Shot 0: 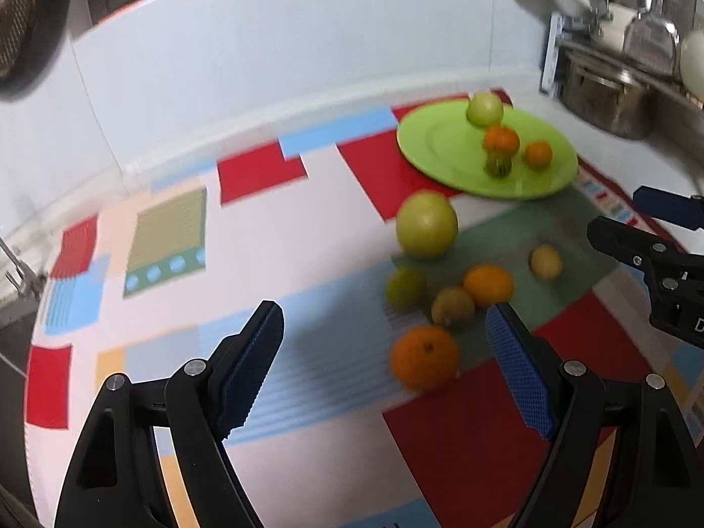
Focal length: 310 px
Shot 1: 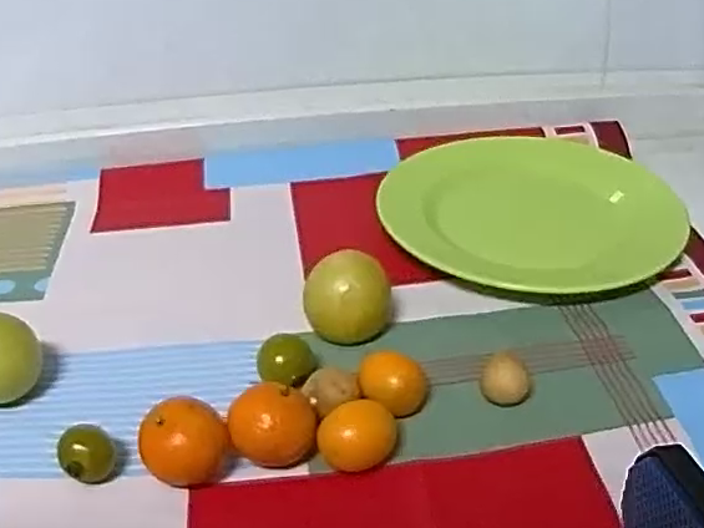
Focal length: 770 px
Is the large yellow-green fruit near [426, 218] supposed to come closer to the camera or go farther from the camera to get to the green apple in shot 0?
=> Farther.
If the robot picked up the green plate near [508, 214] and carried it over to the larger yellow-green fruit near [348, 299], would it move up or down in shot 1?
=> Down.
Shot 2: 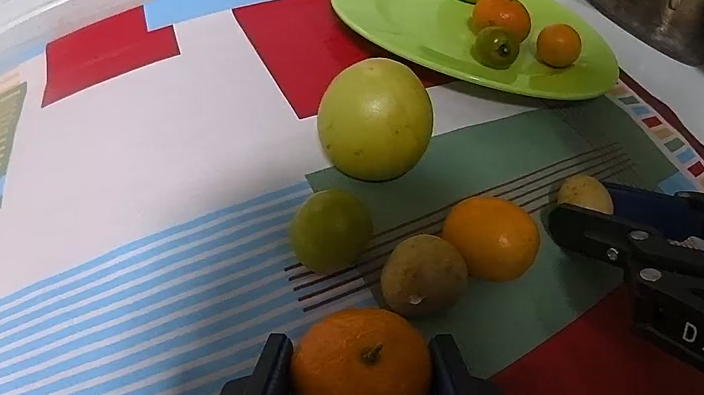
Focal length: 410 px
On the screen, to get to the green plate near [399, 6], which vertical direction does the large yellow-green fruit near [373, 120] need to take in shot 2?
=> Up.
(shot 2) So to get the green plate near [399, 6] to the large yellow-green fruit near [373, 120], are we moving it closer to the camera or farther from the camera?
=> Closer.
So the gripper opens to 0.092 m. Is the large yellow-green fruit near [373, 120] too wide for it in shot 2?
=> No.
